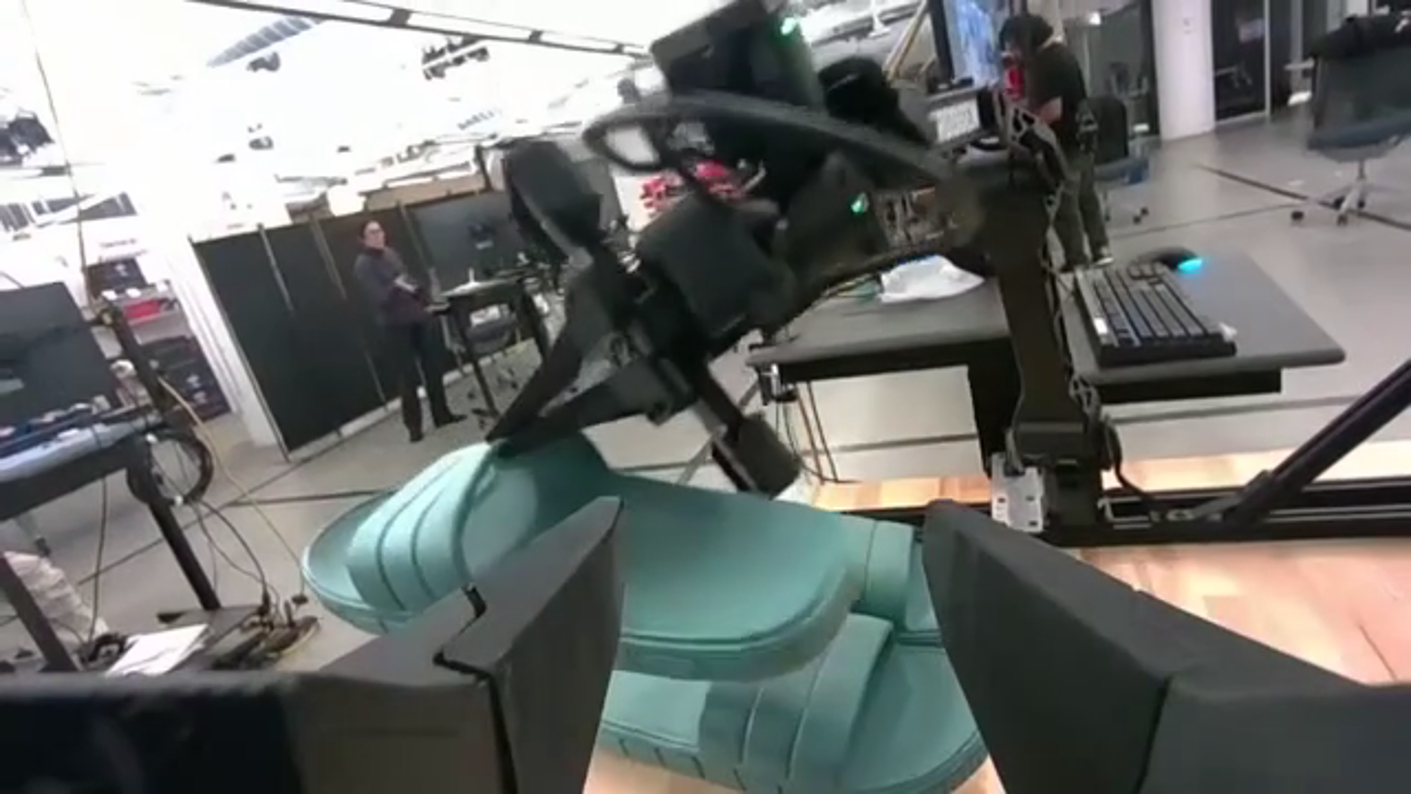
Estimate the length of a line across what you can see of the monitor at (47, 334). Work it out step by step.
Actual span: about 42.6 cm
Endpoints: (39, 285), (59, 409)
Span in the image = sqrt((59 - 39)^2 + (409 - 285)^2) = 126 px
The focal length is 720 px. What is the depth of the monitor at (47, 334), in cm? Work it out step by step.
Depth = focal length * actual span / span in the image = 720 * 42.6 / 126 = 243.4 cm
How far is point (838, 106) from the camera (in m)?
0.33
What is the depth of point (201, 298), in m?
4.49
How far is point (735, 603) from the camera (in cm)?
26.9
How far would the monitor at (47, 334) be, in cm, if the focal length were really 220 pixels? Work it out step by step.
Depth = focal length * actual span / span in the image = 220 * 42.6 / 126 = 74.4 cm
